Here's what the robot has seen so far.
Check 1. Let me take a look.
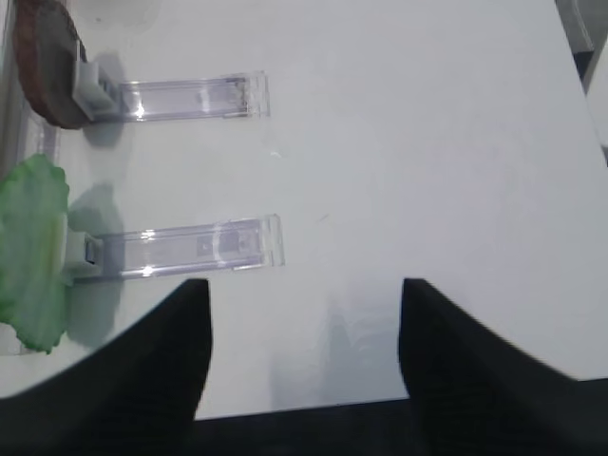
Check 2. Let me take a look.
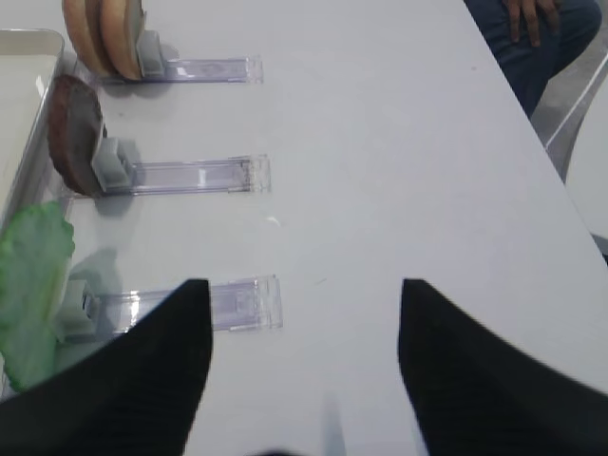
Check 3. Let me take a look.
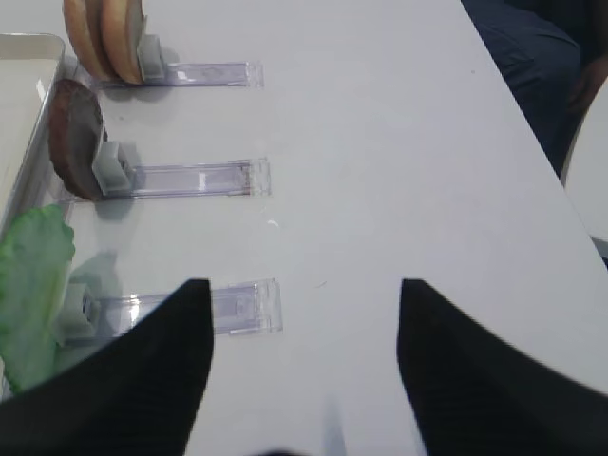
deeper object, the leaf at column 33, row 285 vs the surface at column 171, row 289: the surface at column 171, row 289
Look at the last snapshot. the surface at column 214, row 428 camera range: 293 millimetres
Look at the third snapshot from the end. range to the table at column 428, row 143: 380 millimetres
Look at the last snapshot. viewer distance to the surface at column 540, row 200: 424 millimetres
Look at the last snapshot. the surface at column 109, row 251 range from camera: 365 millimetres
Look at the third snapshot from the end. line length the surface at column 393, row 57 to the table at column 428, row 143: 86 millimetres
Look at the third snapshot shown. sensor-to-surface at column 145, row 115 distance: 457 millimetres
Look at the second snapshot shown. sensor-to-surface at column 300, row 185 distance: 413 millimetres
